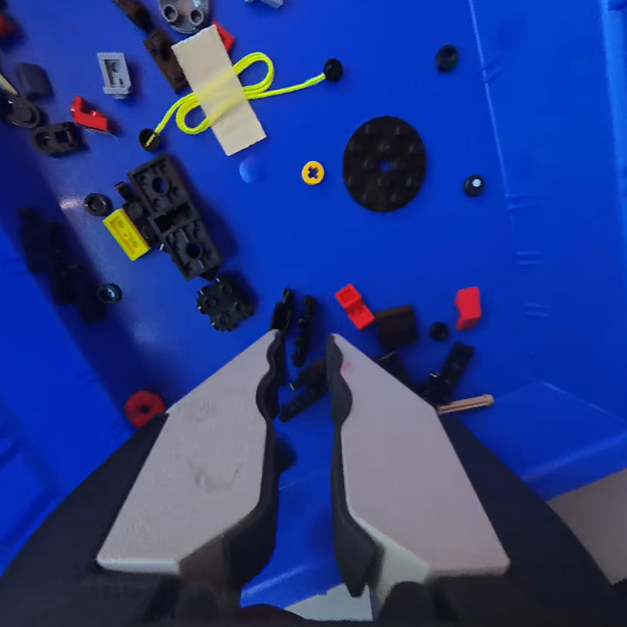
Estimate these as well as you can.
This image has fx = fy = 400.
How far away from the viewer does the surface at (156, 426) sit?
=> 8.7 centimetres
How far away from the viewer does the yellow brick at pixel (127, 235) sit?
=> 15.1 centimetres
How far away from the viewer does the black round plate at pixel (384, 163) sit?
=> 16.3 centimetres
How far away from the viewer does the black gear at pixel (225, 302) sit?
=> 15.6 centimetres
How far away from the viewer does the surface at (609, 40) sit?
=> 11.9 centimetres
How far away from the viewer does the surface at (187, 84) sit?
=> 14.9 centimetres
